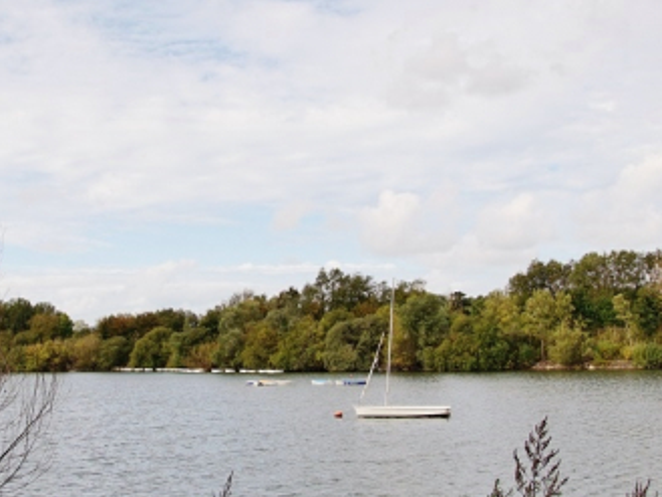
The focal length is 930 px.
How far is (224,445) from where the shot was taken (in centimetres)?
3740

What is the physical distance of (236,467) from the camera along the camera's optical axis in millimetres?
30376

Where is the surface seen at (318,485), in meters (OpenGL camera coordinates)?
(-0.38, -6.57, -26.00)

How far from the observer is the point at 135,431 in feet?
143

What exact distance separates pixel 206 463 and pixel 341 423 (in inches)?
594

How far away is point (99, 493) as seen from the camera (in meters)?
24.8

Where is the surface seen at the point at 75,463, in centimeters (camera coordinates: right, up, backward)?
(-877, -737, -3135)

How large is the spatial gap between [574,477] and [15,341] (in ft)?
65.3

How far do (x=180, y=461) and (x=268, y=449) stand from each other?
4.46 m

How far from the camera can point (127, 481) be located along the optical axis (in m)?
27.3

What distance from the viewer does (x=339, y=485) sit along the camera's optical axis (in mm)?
25860

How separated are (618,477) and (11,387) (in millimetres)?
20698

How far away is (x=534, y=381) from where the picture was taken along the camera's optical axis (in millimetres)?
76124

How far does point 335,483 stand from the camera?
26276mm

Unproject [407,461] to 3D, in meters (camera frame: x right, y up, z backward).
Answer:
(2.42, -6.93, -30.79)

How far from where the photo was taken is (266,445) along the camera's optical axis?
37150 mm
